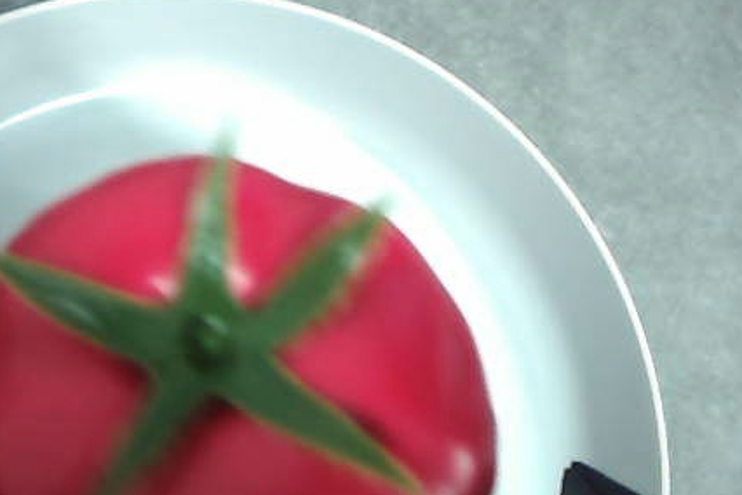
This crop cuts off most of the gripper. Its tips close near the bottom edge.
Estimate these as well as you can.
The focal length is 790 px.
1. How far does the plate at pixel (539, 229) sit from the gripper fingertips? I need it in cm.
9.0 cm
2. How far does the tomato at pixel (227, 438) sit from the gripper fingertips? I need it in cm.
2.7 cm
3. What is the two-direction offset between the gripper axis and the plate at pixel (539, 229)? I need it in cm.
right by 5.8 cm / up by 2.4 cm
